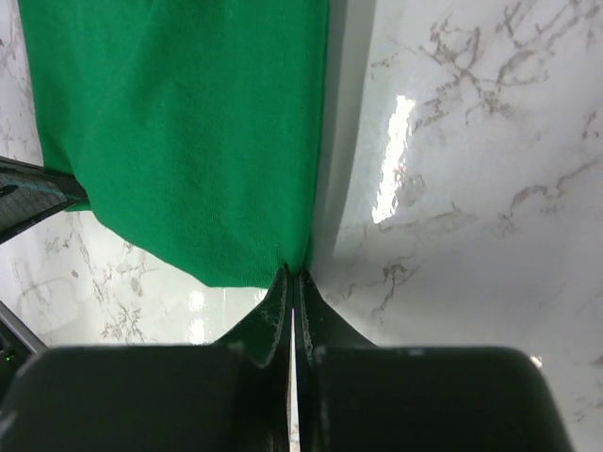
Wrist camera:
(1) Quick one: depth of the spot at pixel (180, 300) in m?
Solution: 0.213
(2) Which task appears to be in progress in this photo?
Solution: A piece of green fabric appears to be gripped and handled, possibly in order to fold or spread it.
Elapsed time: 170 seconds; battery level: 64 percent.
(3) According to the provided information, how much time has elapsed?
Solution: 170 seconds.
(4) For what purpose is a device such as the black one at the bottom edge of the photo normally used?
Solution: It is normally used to grasp and hold objects.
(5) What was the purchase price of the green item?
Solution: The photo cannot show that.
